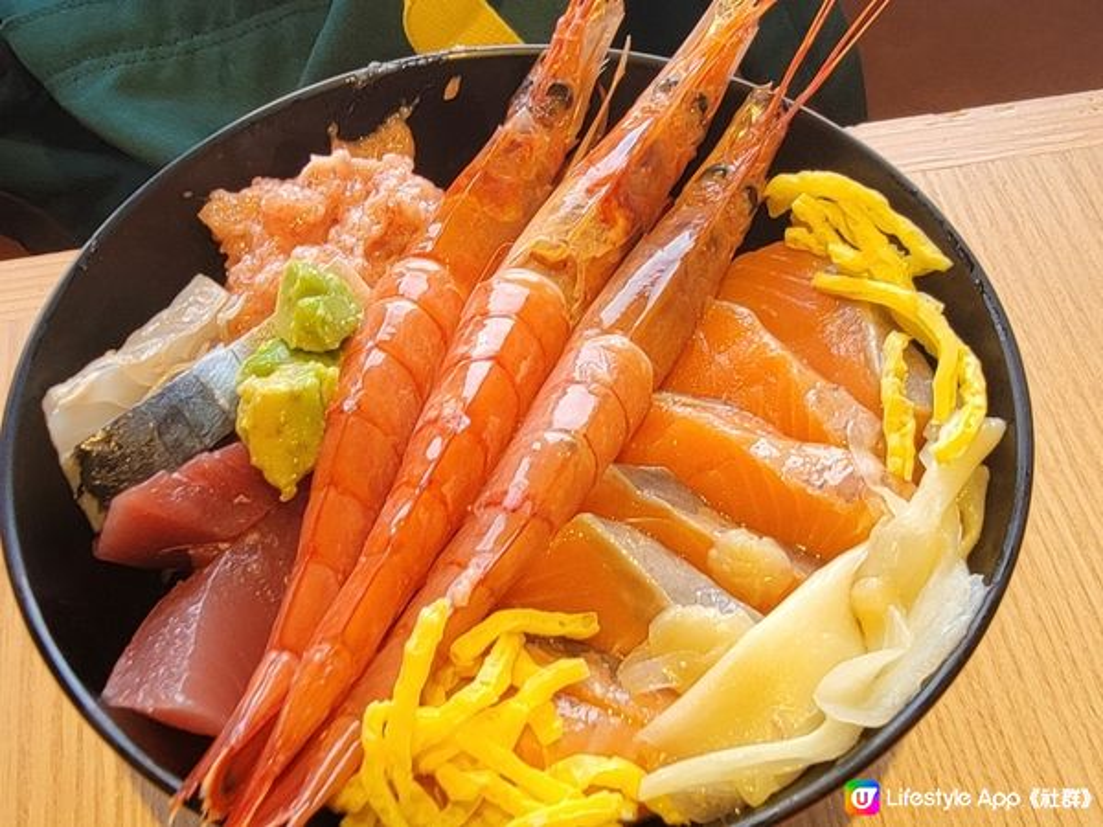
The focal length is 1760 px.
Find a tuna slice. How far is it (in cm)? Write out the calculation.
Pixel: (210, 631)
Opposite edges: (147, 713), (304, 497)
Size in pixels = √((304 − 147)² + (713 − 497)²) = 267 px
Physical size ≈ 4.5 cm
Depth = focal length × physical size ÷ size in pixels = 1760 × 4.5 ÷ 267 = 29.7 cm
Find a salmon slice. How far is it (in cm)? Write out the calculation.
Pixel: (758, 473)
Opposite edges: (644, 419), (872, 526)
Size in pixels = √((872 − 644)² + (526 − 419)²) = 252 px
Physical size ≈ 4.4 cm
Depth = focal length × physical size ÷ size in pixels = 1760 × 4.4 ÷ 252 = 30.7 cm
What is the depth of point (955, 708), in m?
0.322
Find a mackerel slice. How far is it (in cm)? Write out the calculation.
Pixel: (162, 427)
Opposite edges: (78, 497), (271, 335)
Size in pixels = √((271 − 78)² + (497 − 335)²) = 252 px
Physical size ≈ 4.5 cm
Depth = focal length × physical size ÷ size in pixels = 1760 × 4.5 ÷ 252 = 31.4 cm
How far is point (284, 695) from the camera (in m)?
0.283
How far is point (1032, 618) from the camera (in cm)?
33.2
